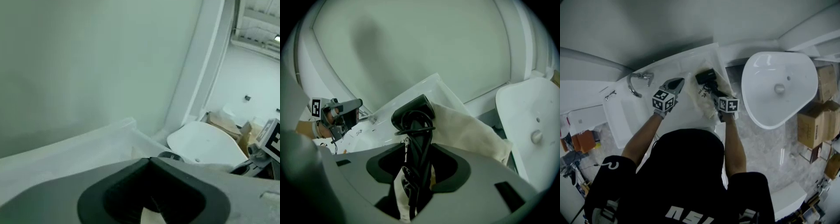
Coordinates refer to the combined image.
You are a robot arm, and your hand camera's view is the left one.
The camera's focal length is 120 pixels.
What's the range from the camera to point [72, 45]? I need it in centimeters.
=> 28.8 cm
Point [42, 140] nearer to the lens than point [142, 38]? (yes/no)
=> yes
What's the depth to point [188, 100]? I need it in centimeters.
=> 109.8 cm
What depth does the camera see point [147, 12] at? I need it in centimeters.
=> 43.0 cm
